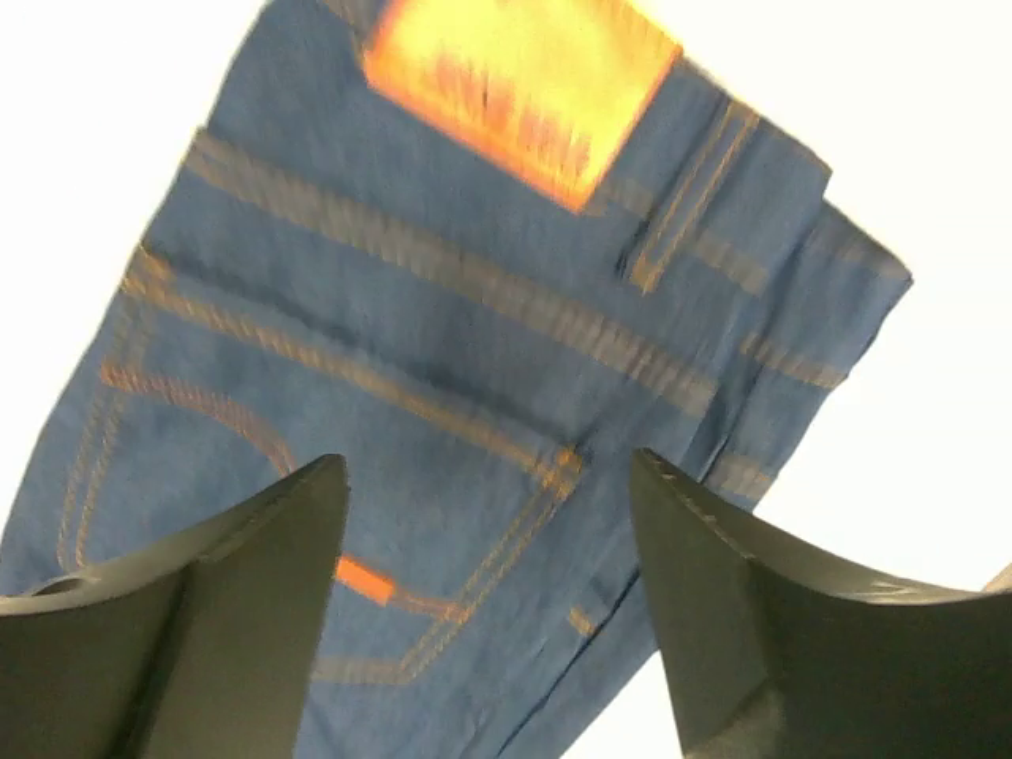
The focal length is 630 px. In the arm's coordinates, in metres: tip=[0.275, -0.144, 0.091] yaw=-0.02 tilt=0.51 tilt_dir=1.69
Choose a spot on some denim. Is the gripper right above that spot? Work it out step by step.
Denim: pixel (345, 288)
Spot straight below the gripper: (507, 375)
Offset right in the picture ~ -0.053 m
Offset up in the picture ~ 0.028 m
Picture right, in the arm's axes = (cos(yaw), sin(yaw)) = (cos(-0.02), sin(-0.02)) = (1.000, -0.020)
Picture up, in the arm's axes = (-sin(yaw), cos(yaw)) = (0.020, 1.000)
Move = offset right * picture right + offset up * picture up = -0.053 * (1.000, -0.020) + 0.028 * (0.020, 1.000) = (-0.052, 0.029) m
New position = tip + move = (0.275, -0.144) + (-0.052, 0.029) = (0.223, -0.115) m
Distance to move = sqrt((-0.052)**2 + 0.029**2) = 0.060 m
Lined up (within 0.02 m)? 0.060 >= 0.02, so no
